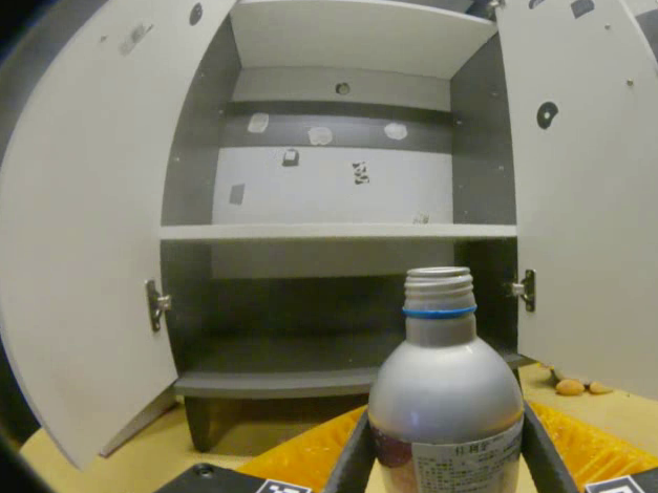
- the spot at pixel (502, 425) depth: 82mm
- straight-line distance the spot at pixel (181, 325) to the spot at pixel (387, 430): 394mm
- the spot at pixel (181, 325) z distance from camera: 417mm
